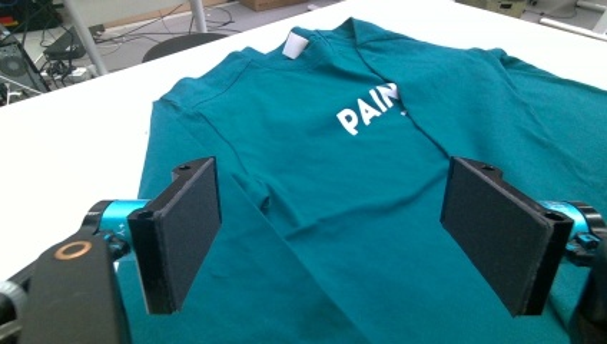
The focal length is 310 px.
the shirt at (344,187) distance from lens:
0.22 m
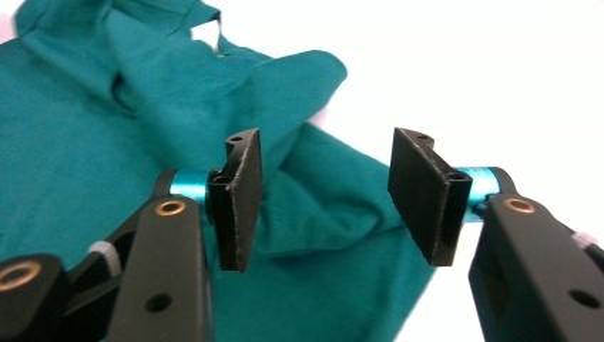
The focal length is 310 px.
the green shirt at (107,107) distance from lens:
0.21 m
